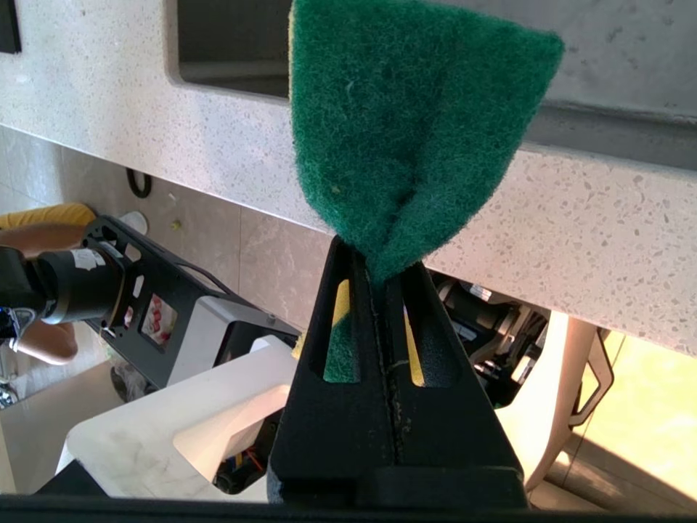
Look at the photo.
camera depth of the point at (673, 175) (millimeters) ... 269
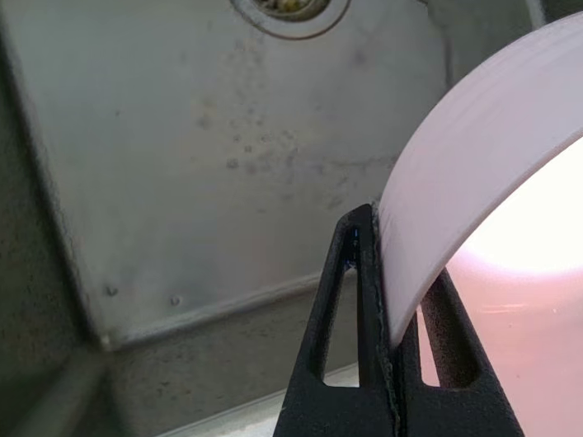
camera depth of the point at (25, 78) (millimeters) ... 433
